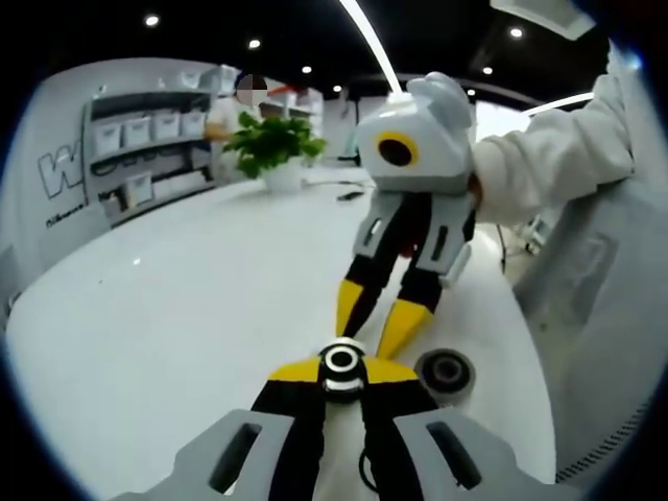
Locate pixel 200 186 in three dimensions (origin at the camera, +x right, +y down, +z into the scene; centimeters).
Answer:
(-153.0, -77.9, 203.1)

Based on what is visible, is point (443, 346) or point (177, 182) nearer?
point (443, 346)

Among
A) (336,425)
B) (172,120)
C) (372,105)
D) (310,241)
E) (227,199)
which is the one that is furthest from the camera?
(372,105)

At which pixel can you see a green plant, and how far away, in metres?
(272,142), 0.621 metres

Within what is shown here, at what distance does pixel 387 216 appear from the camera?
17.0 cm

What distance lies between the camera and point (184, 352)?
13.9cm

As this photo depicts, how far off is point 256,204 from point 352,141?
163.5 cm

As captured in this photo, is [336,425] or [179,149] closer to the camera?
[336,425]

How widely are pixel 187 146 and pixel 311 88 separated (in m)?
3.080

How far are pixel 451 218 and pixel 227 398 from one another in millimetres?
193

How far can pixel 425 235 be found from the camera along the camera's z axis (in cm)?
14.5

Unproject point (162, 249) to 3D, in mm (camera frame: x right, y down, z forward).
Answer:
(-342, -13, 331)

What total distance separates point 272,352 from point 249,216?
1.345 ft

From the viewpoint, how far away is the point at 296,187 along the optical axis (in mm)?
769

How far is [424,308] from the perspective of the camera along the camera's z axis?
0.123 meters

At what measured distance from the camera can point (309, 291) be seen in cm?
22.4

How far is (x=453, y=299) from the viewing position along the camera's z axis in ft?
0.671

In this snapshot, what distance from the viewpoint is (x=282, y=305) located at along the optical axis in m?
0.204

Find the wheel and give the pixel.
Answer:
(341, 358)
